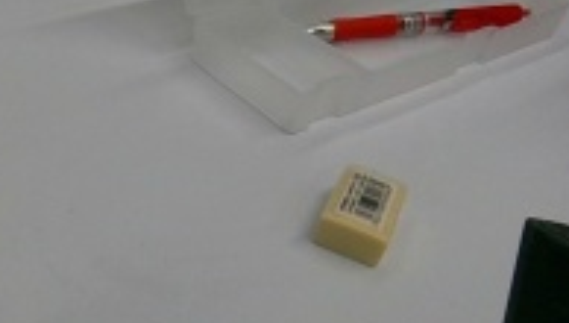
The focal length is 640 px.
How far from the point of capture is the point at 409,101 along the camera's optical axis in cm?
31.1

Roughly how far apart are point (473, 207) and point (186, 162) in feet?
0.357

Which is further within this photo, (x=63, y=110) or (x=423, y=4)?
(x=423, y=4)

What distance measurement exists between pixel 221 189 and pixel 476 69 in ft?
0.577

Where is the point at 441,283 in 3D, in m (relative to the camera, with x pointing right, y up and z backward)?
(0.050, -0.040, -0.219)

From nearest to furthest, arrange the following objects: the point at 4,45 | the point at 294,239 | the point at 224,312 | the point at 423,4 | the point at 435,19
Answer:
1. the point at 224,312
2. the point at 294,239
3. the point at 4,45
4. the point at 435,19
5. the point at 423,4

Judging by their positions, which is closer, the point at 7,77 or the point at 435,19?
the point at 7,77

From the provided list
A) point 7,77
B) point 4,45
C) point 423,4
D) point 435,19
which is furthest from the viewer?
point 423,4

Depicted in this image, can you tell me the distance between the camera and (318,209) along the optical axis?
0.236 m

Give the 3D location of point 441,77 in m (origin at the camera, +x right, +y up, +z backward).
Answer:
(0.073, 0.040, -0.333)

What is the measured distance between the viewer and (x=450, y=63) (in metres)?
0.333

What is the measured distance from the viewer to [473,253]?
234 mm

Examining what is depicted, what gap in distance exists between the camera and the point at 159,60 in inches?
11.81

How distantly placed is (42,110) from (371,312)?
151 millimetres

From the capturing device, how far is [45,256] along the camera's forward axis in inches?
7.51

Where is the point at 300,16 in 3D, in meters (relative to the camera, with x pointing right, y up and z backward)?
(0.006, 0.075, -0.345)

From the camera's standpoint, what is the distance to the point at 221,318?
0.615 ft

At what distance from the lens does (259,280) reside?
0.666ft

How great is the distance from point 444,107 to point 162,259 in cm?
16.6

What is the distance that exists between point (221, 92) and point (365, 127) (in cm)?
6.4

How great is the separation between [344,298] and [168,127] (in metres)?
0.102

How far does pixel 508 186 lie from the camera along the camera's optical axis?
0.272 m

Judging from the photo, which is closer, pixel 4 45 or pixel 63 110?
pixel 63 110
